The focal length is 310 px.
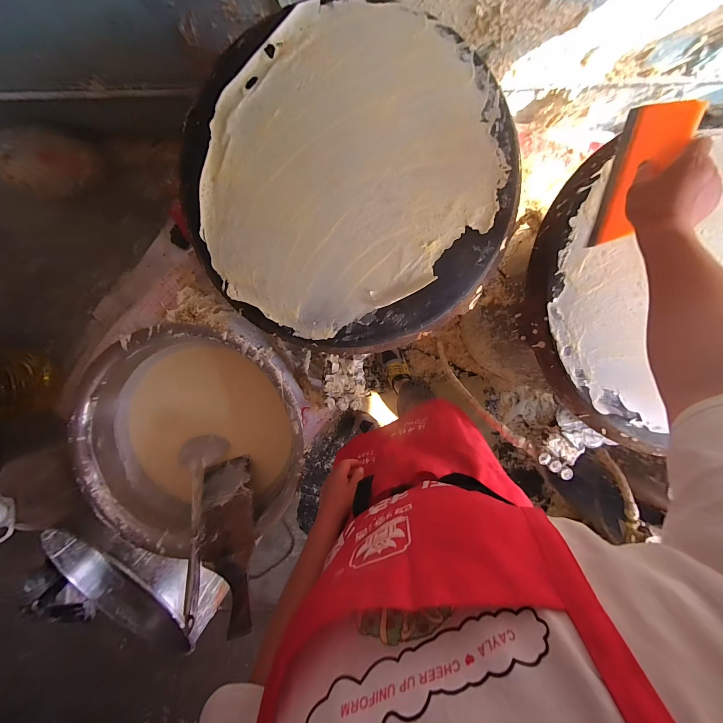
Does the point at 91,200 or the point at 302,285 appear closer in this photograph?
the point at 302,285

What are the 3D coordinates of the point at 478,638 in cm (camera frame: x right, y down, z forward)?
(7.3, 17.3, 19.3)

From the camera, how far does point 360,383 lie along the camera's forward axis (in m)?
0.705

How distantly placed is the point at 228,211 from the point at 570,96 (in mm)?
1130

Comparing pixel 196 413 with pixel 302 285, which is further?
pixel 196 413

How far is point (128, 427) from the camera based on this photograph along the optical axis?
2.329ft

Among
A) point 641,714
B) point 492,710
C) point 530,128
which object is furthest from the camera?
point 530,128

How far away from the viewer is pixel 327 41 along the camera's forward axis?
552 mm

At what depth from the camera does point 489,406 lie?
54.18 inches

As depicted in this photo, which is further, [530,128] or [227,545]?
[530,128]

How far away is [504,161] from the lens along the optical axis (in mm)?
569

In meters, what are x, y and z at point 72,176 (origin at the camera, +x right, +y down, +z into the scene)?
(-1.199, -0.768, 1.284)

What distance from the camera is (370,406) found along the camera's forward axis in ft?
4.484

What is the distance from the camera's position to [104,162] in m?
1.295

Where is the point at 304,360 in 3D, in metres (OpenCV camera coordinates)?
(-0.166, -0.003, 0.906)

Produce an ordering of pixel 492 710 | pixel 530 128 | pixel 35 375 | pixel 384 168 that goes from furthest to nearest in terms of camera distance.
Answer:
1. pixel 35 375
2. pixel 530 128
3. pixel 384 168
4. pixel 492 710

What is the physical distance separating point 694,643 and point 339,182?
641 millimetres

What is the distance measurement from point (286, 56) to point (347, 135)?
0.605 feet

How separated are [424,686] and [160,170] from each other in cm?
181.8

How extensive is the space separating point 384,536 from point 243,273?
20.38 inches

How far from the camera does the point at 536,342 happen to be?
61.4cm

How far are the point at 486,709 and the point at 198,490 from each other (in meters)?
0.664

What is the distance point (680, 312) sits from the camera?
13.21 inches
